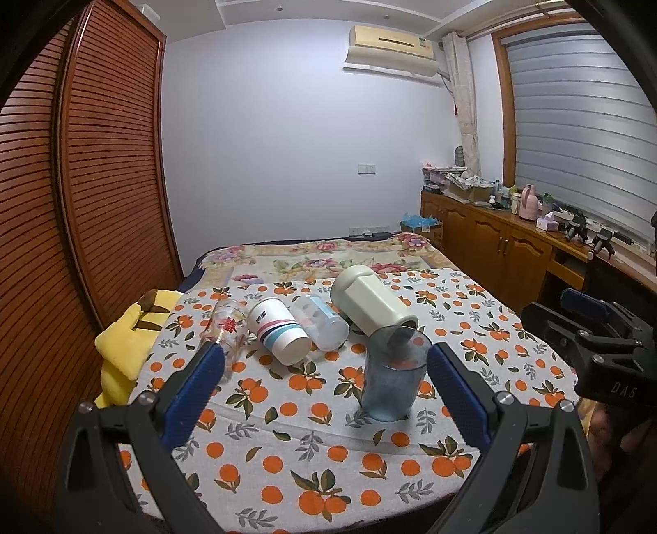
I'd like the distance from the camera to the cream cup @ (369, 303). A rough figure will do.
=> Approx. 358 millimetres
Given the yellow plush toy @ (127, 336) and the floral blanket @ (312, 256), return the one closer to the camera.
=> The yellow plush toy
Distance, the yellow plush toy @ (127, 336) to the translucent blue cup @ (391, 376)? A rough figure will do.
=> Approx. 590 millimetres
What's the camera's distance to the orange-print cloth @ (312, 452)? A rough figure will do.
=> Approx. 216 millimetres
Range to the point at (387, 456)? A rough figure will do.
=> Approx. 207 millimetres
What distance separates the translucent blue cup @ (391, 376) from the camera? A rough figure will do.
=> Approx. 210 millimetres
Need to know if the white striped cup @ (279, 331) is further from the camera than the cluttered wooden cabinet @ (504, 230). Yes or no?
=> No
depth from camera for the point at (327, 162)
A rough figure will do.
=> Approx. 2129 millimetres
